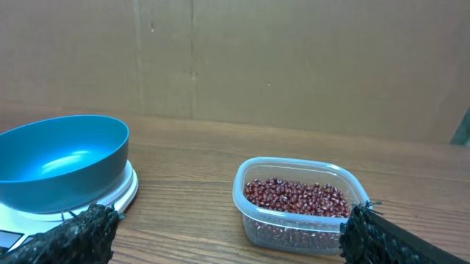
Prompt: Aligning with the white scale near (22, 224). Lateral correction? Vertical correction in cm? A rough figure will do. Spell it out.
Response: twenty-five centimetres left, fifteen centimetres down

Prompt: Which way, and how far, should the hand shift sideways to be centered on the blue bowl near (64, 152) in cm? A rough figure will do. Spell it out.
Response: twenty-seven centimetres left

Prompt: Approach-axis distance from fingertips to the blue bowl near (64, 152), please. Report lengths in cm. A rough figure will do. Spell it out.
Response: twenty-five centimetres

Prompt: tcp to the white scale near (22, 224) along the approach axis, how far
Report lengths in cm. A rough figure will do. Spell it out.
Response: fourteen centimetres

